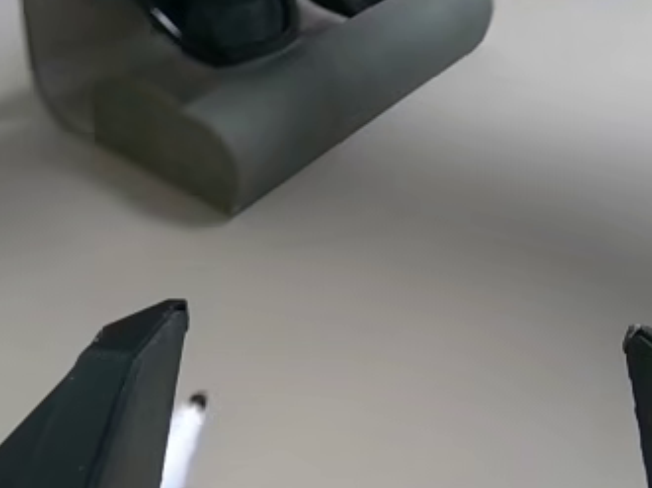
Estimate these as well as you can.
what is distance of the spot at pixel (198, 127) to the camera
approximately 214 millimetres

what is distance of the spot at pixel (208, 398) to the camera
approximately 179 millimetres

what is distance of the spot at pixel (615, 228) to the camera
approximately 237 millimetres

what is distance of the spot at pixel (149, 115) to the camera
approximately 225 millimetres

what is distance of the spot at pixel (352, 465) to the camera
approximately 168 millimetres

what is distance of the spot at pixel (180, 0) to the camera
approximately 225 millimetres

